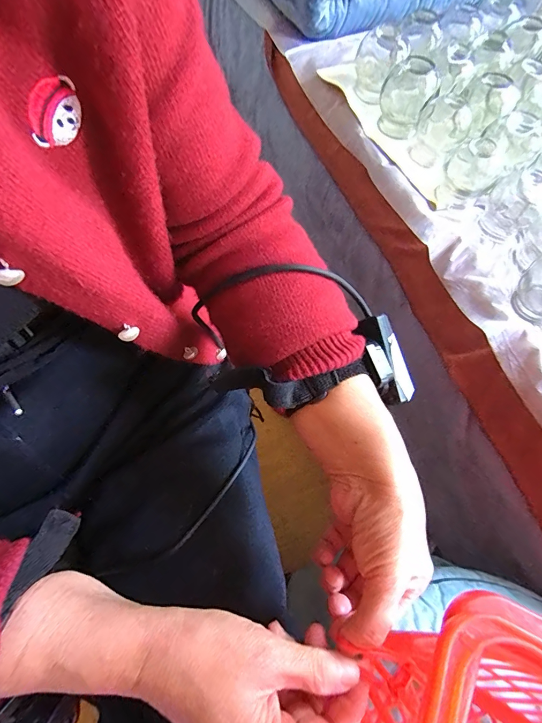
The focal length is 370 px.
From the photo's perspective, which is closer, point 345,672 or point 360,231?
point 345,672

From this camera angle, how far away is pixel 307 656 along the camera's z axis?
0.213 meters

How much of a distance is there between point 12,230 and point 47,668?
0.707 feet

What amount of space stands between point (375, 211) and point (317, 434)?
356mm

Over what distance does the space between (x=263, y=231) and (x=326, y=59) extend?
1.541 ft

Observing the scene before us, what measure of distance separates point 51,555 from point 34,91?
0.850 ft

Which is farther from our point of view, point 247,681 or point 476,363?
point 476,363

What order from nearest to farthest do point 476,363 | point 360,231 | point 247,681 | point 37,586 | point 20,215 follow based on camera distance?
1. point 20,215
2. point 247,681
3. point 37,586
4. point 476,363
5. point 360,231

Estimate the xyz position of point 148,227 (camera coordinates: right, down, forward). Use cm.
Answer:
(-7.7, -8.3, 23.2)

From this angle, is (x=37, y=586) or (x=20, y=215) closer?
(x=20, y=215)

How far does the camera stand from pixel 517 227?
1.439 feet

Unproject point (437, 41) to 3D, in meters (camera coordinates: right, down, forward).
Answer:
(0.230, -0.443, 0.516)

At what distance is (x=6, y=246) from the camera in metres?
0.159

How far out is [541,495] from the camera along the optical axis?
39.7 centimetres

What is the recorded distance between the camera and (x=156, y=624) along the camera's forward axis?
0.681 ft

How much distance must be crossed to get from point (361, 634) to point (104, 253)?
26.4 centimetres

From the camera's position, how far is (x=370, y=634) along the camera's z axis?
21.7 cm

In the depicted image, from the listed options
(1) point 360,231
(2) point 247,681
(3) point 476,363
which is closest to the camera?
(2) point 247,681

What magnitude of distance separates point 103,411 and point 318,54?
1.959 feet

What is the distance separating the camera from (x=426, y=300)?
1.504ft

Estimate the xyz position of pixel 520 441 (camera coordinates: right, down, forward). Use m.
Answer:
(0.271, 0.087, 0.404)

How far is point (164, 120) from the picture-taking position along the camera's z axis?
19.7cm

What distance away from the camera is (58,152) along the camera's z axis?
18.4 centimetres
